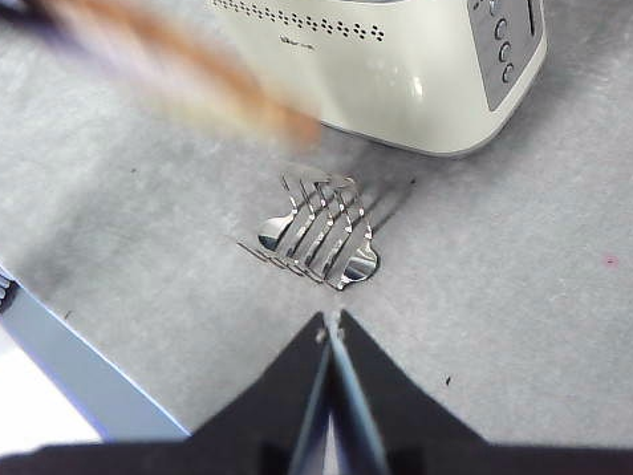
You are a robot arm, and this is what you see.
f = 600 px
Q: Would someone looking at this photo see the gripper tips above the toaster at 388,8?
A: no
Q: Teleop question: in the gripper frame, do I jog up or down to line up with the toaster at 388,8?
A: up
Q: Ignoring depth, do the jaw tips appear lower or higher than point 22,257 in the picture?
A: lower
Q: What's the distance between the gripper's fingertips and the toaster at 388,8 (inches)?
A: 10.6
